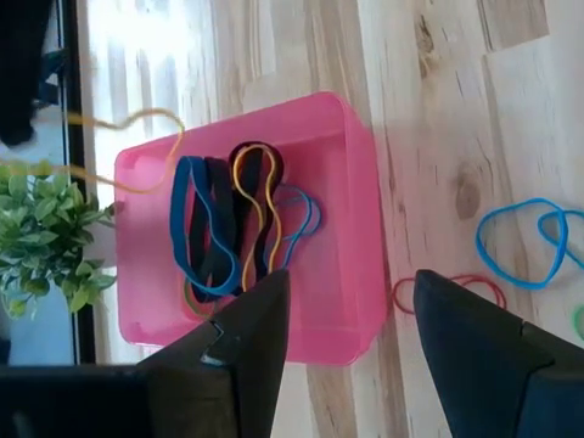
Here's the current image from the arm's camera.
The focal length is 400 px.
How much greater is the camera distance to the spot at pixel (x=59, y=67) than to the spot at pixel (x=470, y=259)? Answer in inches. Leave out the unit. 11.2
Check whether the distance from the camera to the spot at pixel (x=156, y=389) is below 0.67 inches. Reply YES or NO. NO.
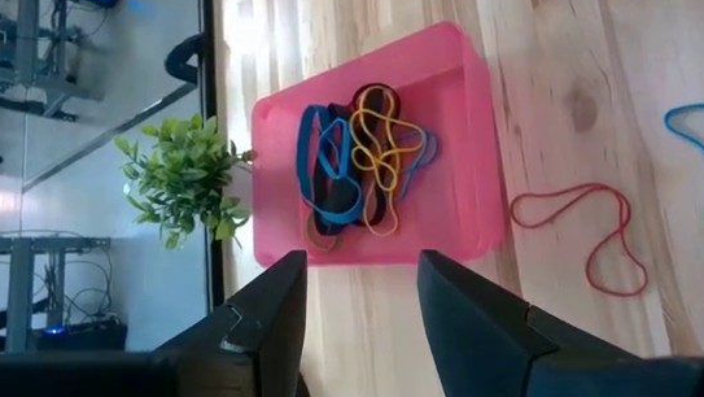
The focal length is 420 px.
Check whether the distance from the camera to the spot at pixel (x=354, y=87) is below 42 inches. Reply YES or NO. YES.
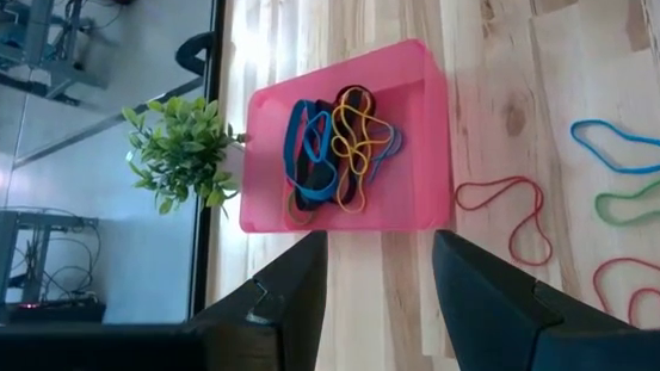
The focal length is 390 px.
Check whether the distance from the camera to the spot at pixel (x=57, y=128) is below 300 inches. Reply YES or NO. YES.
